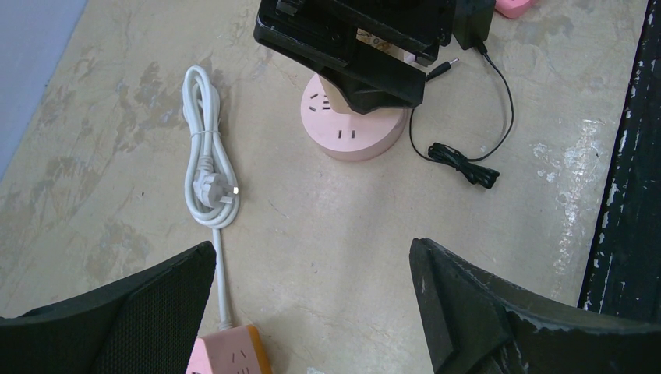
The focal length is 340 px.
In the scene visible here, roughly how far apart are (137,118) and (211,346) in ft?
1.062

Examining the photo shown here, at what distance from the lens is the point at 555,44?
304mm

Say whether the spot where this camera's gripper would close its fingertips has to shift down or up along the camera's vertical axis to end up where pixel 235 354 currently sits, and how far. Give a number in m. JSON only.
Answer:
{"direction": "down", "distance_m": 0.104}

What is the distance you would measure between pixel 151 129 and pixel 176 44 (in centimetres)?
12.0

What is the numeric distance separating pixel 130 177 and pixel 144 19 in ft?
0.763

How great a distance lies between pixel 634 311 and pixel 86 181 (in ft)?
1.895

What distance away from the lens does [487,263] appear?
0.915 ft

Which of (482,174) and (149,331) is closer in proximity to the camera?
(149,331)

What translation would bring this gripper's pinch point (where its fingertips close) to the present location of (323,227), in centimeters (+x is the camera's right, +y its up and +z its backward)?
(-0.4, -1.2, -17.8)

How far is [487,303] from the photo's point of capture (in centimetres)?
8.0

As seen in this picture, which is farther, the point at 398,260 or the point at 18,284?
the point at 18,284

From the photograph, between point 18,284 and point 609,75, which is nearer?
point 609,75

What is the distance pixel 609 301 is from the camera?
24.8 cm

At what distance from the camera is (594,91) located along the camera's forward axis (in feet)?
0.939

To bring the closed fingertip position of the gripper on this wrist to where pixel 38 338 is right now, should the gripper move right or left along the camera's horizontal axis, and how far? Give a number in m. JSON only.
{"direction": "left", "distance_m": 0.041}

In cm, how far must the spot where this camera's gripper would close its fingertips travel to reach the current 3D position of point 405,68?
11.3

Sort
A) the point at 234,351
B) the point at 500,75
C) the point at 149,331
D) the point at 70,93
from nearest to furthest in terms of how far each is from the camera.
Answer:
the point at 149,331 → the point at 234,351 → the point at 500,75 → the point at 70,93

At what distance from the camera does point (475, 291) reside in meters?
0.088

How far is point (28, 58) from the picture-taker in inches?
19.64

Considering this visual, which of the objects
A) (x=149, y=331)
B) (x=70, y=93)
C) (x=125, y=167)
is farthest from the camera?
(x=70, y=93)

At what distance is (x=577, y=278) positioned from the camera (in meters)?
0.259

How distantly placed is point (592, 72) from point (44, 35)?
28.33 inches

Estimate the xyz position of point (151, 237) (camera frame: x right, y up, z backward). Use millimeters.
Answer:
(-210, -54, -379)

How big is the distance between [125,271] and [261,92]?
25.7 cm

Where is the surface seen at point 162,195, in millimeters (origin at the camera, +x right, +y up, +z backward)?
(-202, -7, -388)

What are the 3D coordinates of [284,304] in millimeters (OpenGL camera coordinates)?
(-49, -109, -319)

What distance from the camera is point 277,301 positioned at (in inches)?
12.65
